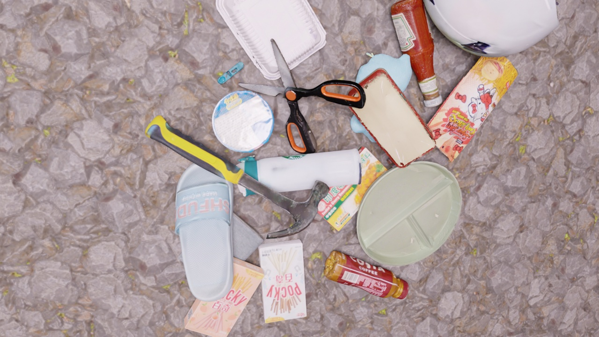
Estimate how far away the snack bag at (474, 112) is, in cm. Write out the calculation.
Edge pixels: (504, 57), (437, 147)
Real span parallel to the image plane ≈ 22.1 cm
Span in pixels = √((504 - 437)² + (147 - 57)²) = 112 px
Focal length ≈ 430 px
Depth = focal length × real span / span in pixels = 430 × 22.1 / 112 = 84.8 cm
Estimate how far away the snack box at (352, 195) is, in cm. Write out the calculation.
Edge pixels: (375, 157), (327, 222)
Real span parallel to the image plane ≈ 15.8 cm
Span in pixels = √((375 - 327)² + (222 - 157)²) = 81 px
Depth = focal length × real span / span in pixels = 430 × 15.8 / 81 = 83.9 cm
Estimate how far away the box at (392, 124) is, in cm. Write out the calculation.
Edge pixels: (361, 81), (419, 157)
Real span parallel to the image plane ≈ 17.1 cm
Span in pixels = √((419 - 361)² + (157 - 81)²) = 96 px
Depth = focal length × real span / span in pixels = 430 × 17.1 / 96 = 76.6 cm
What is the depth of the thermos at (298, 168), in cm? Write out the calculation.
Edge pixels: (236, 165), (360, 155)
Real span parallel to the image plane ≈ 22.4 cm
Span in pixels = √((360 - 236)² + (165 - 155)²) = 124 px
Depth = focal length × real span / span in pixels = 430 × 22.4 / 124 = 77.7 cm
